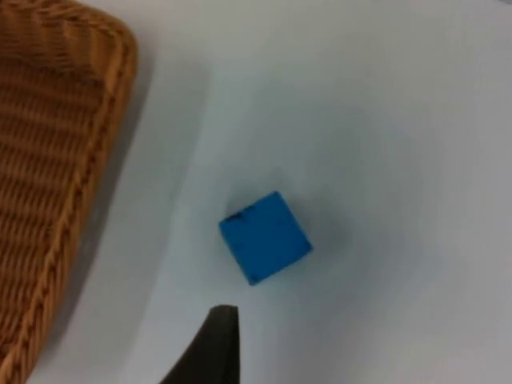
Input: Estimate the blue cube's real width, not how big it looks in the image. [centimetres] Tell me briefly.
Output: Width-wise, the blue cube comes in at 5.0 centimeters.
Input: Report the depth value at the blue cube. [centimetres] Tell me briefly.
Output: The depth of the blue cube is 34.1 centimeters.
